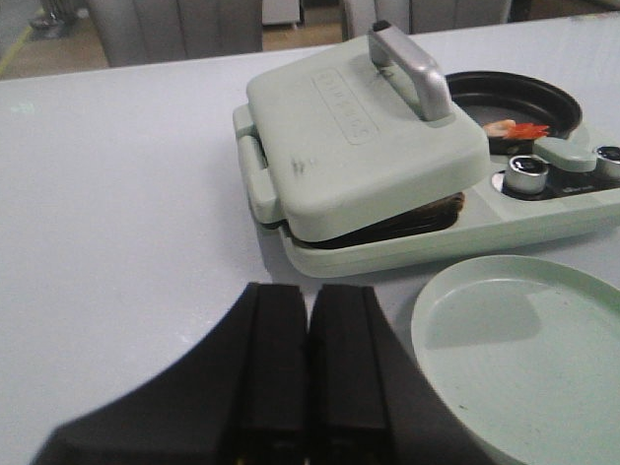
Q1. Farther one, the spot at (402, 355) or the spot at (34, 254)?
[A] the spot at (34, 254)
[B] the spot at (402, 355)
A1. [A] the spot at (34, 254)

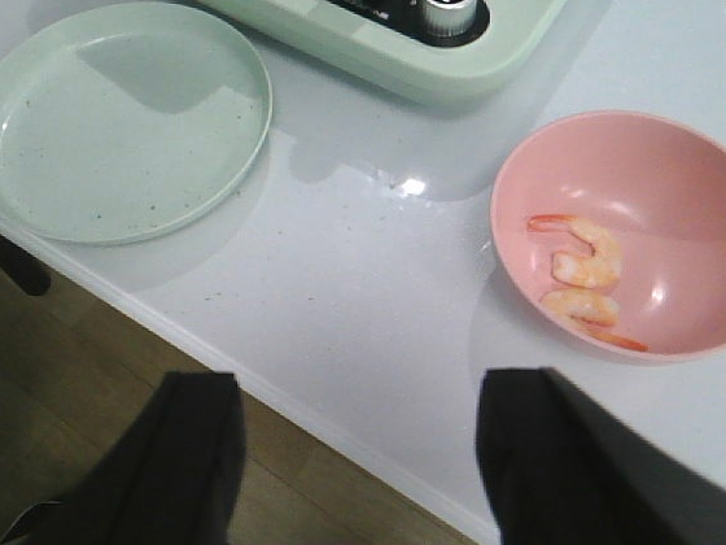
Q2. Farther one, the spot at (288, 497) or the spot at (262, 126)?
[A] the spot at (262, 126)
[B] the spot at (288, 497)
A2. [B] the spot at (288, 497)

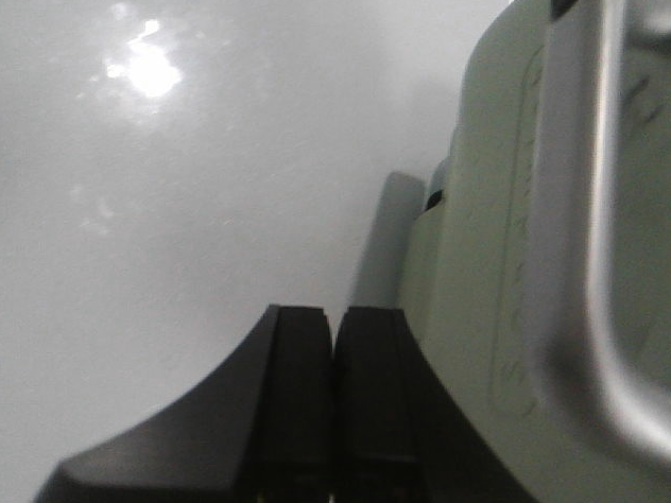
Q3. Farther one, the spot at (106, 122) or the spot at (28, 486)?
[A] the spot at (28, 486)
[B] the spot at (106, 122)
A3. [B] the spot at (106, 122)

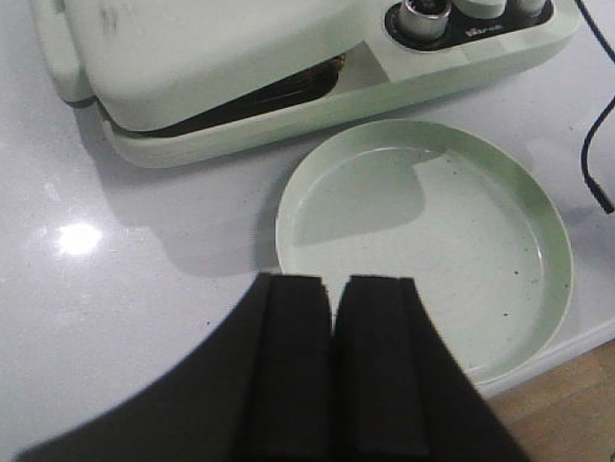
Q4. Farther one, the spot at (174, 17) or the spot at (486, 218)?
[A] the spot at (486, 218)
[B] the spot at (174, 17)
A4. [A] the spot at (486, 218)

